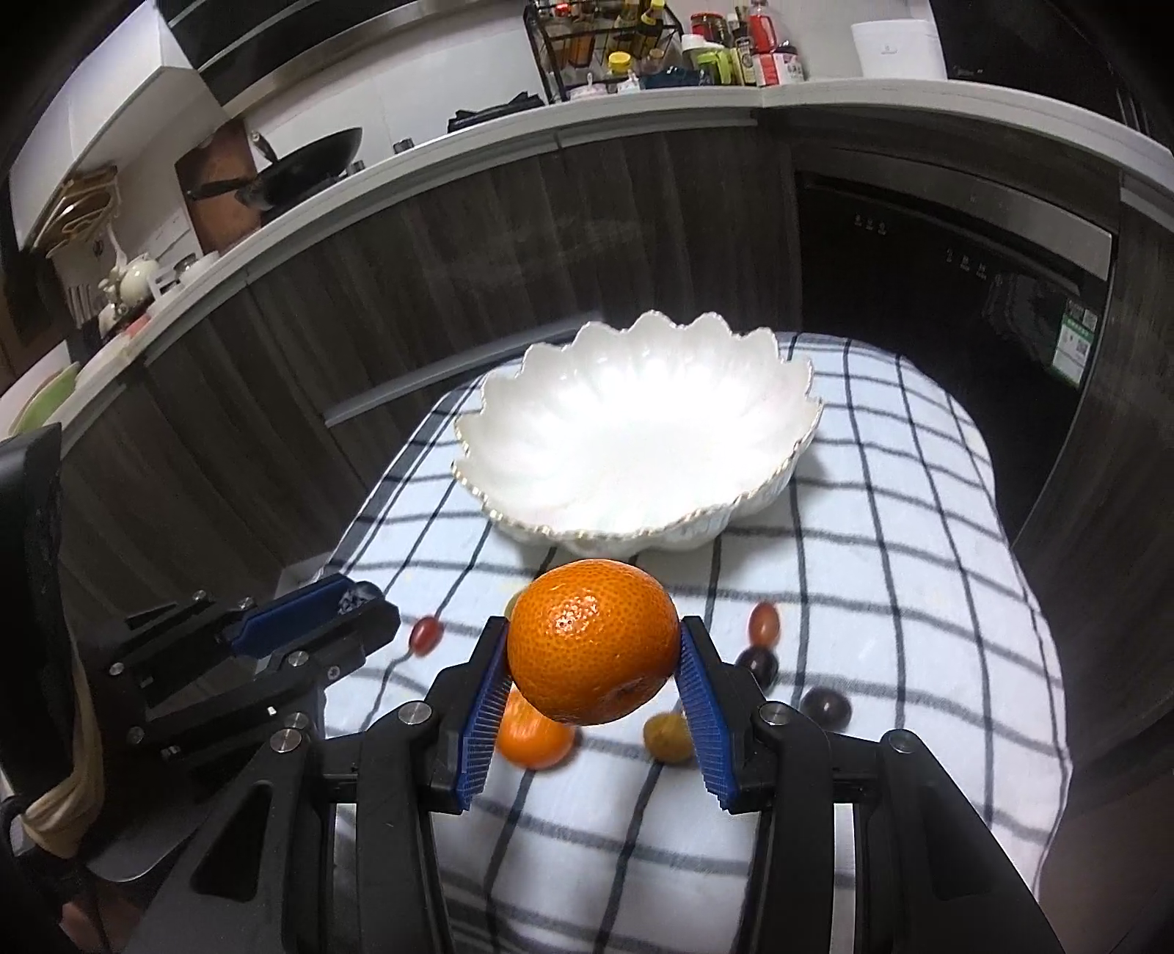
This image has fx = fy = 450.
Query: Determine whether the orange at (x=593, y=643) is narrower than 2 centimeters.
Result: no
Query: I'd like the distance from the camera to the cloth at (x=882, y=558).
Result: 25.6 centimeters
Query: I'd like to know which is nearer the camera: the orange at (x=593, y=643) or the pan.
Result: the orange
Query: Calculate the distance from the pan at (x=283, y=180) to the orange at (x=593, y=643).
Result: 105.3 centimeters
